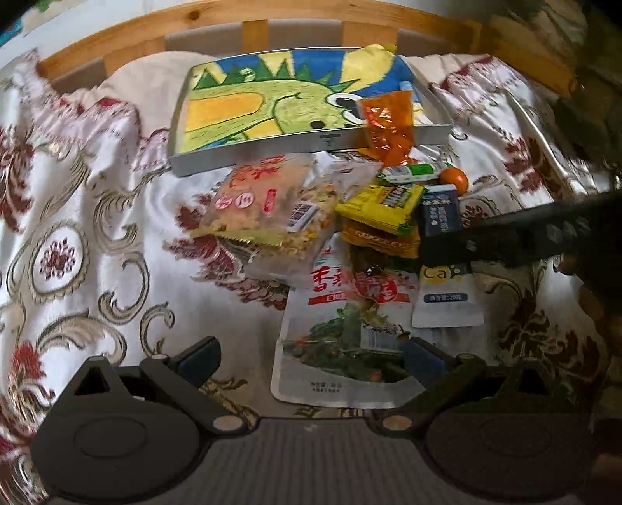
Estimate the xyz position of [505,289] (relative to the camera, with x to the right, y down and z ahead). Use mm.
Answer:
(145, 14, 182)

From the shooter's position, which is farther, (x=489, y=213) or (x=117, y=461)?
(x=489, y=213)

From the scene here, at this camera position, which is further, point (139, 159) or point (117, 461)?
point (139, 159)

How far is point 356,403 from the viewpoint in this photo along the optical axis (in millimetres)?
144

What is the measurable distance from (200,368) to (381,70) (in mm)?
517

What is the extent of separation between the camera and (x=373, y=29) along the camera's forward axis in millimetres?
412

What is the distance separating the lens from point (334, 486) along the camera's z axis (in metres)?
0.04

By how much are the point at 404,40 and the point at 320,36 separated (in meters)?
0.19

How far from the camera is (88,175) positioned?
0.717ft

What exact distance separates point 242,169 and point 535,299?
0.28 meters

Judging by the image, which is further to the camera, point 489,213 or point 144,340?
point 489,213

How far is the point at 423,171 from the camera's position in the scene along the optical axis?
0.27 m

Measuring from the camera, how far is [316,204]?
0.23m

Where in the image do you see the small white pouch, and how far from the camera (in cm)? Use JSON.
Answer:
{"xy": [446, 299], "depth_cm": 17.0}

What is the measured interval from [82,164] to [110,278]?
14.9 centimetres

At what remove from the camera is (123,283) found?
204mm

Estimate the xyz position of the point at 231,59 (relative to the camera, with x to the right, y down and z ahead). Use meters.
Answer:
(-0.140, -0.362, 0.384)

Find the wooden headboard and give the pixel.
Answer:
(271, 15)

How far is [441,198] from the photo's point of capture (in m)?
0.25
